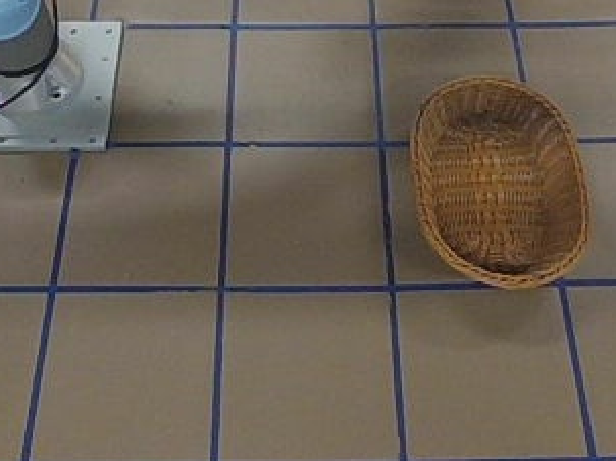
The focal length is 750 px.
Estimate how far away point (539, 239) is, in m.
1.08
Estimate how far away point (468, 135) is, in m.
1.17
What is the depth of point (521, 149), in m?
1.15
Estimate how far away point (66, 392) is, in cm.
99.2
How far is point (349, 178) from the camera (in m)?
1.15
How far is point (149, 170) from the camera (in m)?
1.16
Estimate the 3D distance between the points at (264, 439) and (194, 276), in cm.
24.7
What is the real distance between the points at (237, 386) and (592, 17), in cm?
86.6
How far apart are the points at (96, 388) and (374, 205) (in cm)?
46.6
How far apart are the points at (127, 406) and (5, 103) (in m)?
0.51
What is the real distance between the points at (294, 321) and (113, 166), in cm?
37.8
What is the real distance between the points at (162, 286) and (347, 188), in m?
0.31
